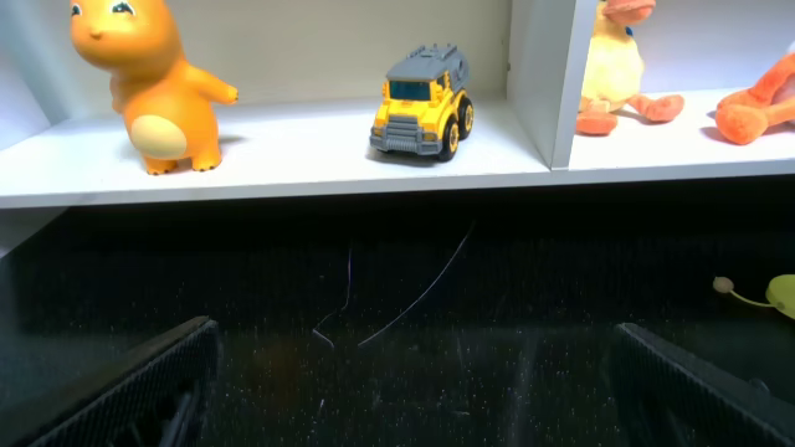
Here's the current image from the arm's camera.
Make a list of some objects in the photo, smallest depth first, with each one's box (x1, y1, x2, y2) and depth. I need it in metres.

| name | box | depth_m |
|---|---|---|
| orange plush toy | [716, 45, 795, 145] | 0.284 |
| yellow toy truck | [370, 45, 473, 161] | 0.288 |
| orange dinosaur figurine | [71, 0, 238, 175] | 0.291 |
| green plastic object | [713, 274, 795, 319] | 0.296 |
| yellow plush duck | [576, 0, 684, 135] | 0.332 |

